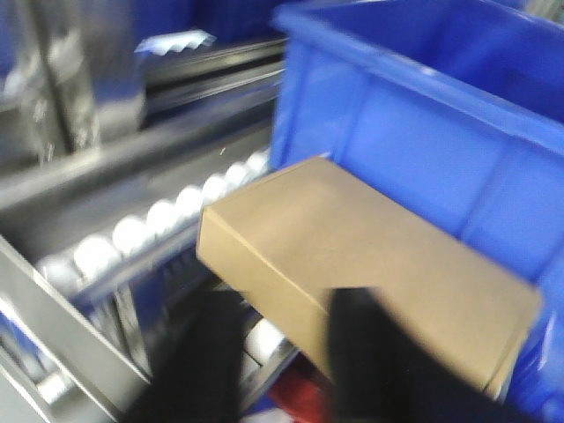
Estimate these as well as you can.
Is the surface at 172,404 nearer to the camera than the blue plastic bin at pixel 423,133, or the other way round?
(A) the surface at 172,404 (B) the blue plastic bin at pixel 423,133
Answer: A
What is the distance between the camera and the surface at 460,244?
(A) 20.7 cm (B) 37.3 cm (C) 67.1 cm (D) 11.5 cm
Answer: B
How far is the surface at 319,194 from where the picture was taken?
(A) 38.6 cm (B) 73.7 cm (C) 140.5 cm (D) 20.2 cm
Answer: A
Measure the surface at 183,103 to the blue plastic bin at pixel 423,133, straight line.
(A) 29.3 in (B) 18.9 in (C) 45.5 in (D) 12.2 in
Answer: D
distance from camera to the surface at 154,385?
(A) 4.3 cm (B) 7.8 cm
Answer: B
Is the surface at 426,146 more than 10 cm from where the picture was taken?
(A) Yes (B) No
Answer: A
